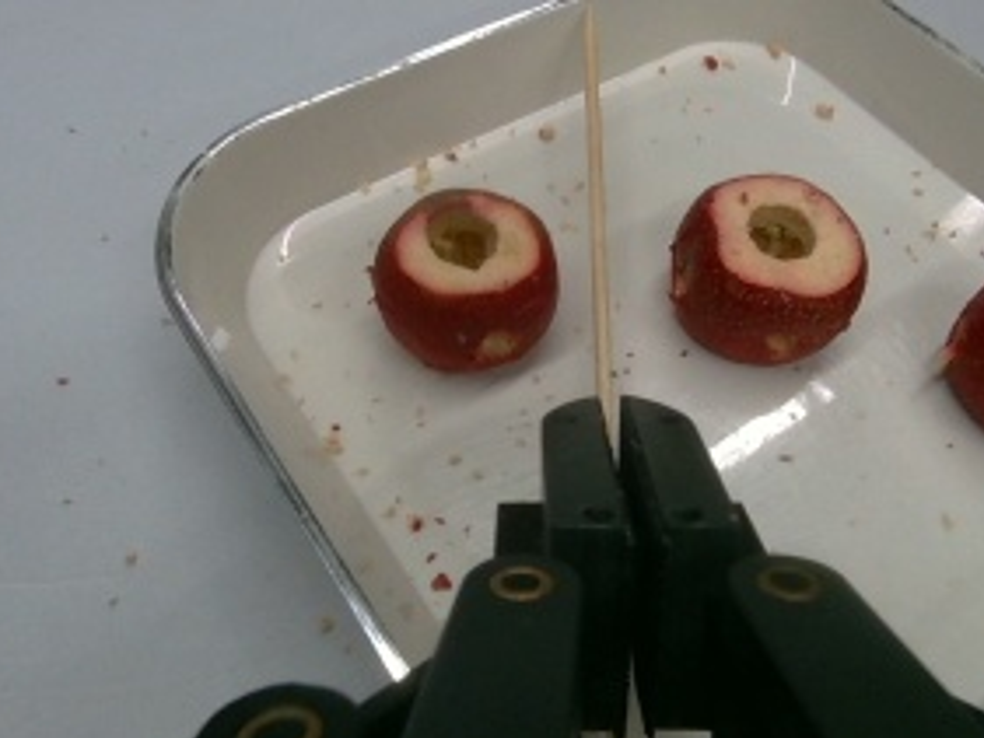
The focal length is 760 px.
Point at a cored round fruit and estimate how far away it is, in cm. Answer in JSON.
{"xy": [467, 264], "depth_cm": 11.9}
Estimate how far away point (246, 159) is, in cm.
12.7
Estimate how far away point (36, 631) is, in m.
0.104
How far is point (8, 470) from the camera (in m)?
0.115
